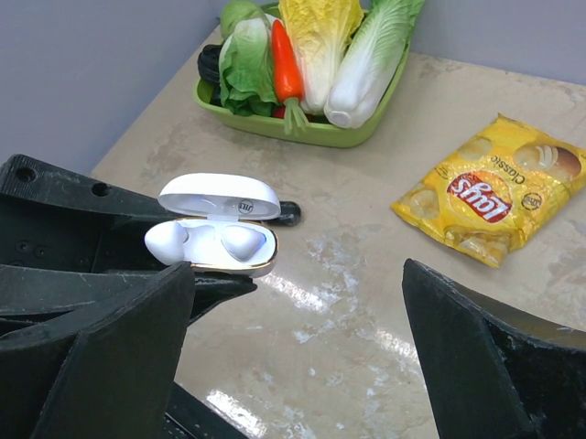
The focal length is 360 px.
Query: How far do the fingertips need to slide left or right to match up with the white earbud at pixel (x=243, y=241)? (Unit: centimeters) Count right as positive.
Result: -2.3
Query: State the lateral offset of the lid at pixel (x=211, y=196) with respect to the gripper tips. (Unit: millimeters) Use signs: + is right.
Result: -36
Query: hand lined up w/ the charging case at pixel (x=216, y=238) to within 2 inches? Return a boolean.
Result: true
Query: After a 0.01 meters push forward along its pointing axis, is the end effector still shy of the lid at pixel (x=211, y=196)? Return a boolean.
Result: true
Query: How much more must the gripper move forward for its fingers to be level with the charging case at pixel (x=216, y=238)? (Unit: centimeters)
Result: 1.7
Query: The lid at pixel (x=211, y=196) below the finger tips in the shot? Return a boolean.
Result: false
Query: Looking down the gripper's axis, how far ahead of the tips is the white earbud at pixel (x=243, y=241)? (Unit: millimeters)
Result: 12
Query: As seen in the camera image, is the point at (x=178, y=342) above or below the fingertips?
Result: below
